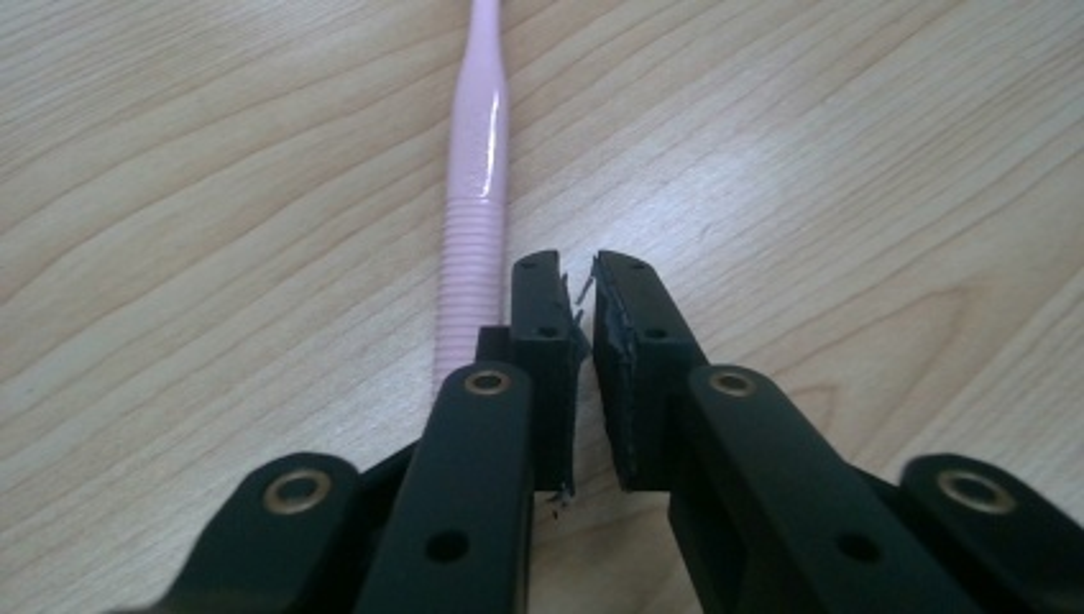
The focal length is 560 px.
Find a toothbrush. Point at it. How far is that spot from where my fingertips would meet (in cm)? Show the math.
Where the fingertips would meet: pixel (591, 317), depth ~ 11.2 cm
Toothbrush: pixel (471, 259), depth ~ 11.8 cm
Ahead = object depth - fingertip depth = 11.8 - 11.2 = 0.6 cm
Right of the fingertips ~ -2.5 cm
Down from the fingertips ~ -1.2 cm
Total distance = sqrt(ahead**2 + right**2 + down**2) = sqrt(0.6**2 + (-2.5)**2 + (-1.2)**2) = 2.8 cm
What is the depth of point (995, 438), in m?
0.114
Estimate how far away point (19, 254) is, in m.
0.119
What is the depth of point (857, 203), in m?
0.132
